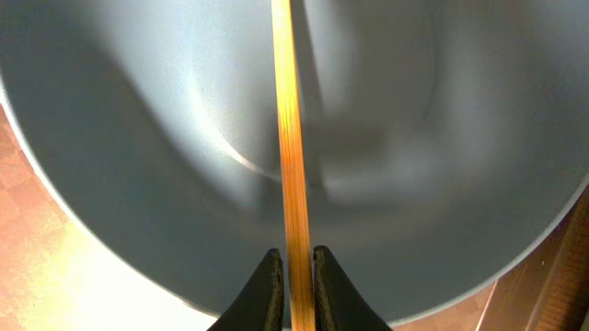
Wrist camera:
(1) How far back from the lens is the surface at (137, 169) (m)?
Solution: 0.114m
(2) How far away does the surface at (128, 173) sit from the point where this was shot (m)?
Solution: 0.110m
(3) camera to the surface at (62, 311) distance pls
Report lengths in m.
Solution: 0.138m
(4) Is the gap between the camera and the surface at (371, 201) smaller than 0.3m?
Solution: Yes
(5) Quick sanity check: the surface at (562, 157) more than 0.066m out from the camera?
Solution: Yes
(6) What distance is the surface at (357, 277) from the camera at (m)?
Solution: 0.121m
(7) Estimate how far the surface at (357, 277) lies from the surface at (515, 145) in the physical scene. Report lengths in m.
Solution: 0.086m
